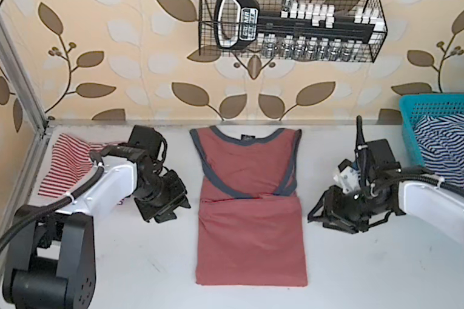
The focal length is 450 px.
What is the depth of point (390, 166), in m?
0.795
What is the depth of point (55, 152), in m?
1.108
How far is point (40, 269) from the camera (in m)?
0.536
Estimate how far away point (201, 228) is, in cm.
100.2
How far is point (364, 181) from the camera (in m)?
0.806
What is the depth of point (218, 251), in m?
0.958
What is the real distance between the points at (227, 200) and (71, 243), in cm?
55.9
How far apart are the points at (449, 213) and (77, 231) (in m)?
0.482
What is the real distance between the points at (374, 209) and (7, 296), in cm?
60.8
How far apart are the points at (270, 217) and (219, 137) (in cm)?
28.3
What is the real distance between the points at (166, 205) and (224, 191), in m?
0.237
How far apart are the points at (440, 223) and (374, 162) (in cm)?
19.7
